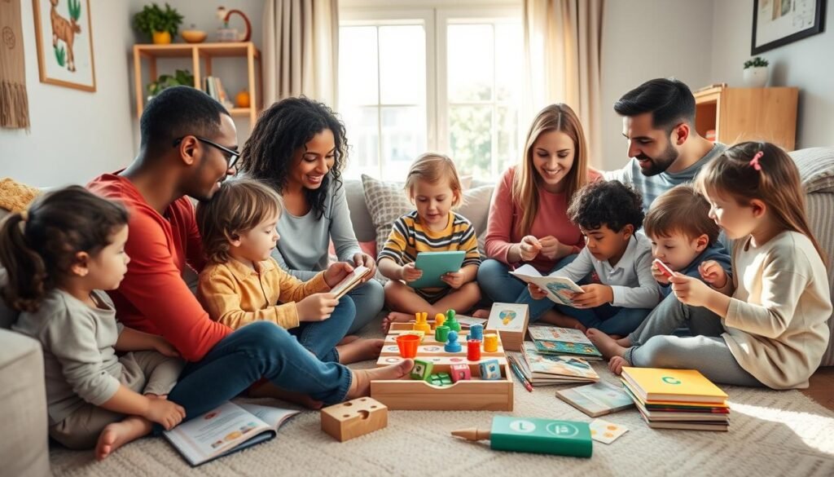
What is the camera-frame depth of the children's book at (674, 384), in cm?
143.9
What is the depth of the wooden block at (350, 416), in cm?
137.1
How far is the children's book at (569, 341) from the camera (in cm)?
189.6
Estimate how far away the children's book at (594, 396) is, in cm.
152.2
